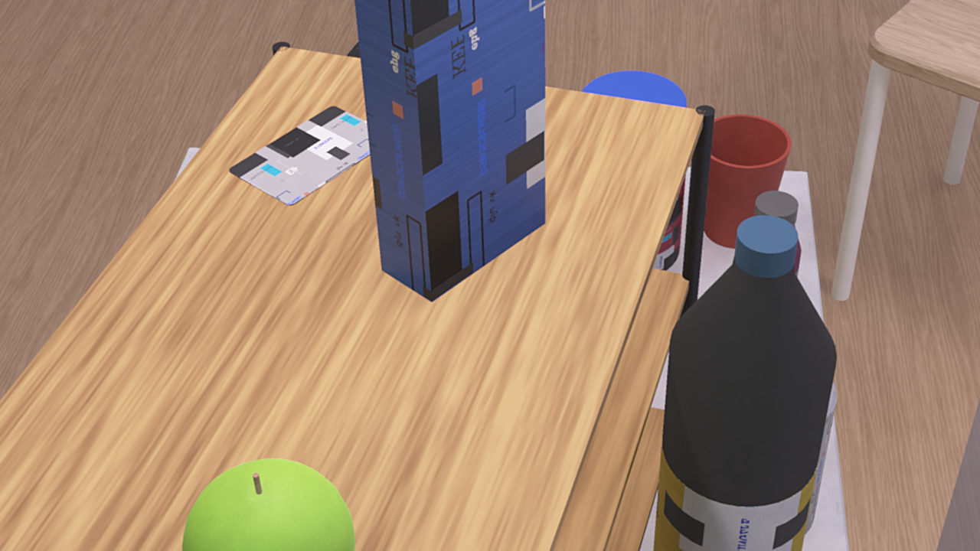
**Question:** Checking: how far is the bottle seen at (745, 404) from my camera right now in centimeters?
**Answer:** 72.4 cm

**Question:** Checking: how far is point (323, 24) from my camera right now in centimeters?
**Answer:** 288.7 cm

**Question:** Checking: how far is the cup seen at (740, 180) from my camera right now in centimeters?
**Answer:** 112.3 cm

**Question:** Checking: how far is point (574, 373) from my camera right now in centimeters?
**Answer:** 69.1 cm

**Question:** Checking: how far is the card seen at (307, 156) from my camera right now in centimeters?
**Answer:** 83.2 cm

**Question:** Checking: how far is point (549, 64) from my camera right now in centimeters?
**Answer:** 275.2 cm

**Question:** How much distance separates the camera from point (772, 167) in centimeters?
**Answer:** 111.7 cm

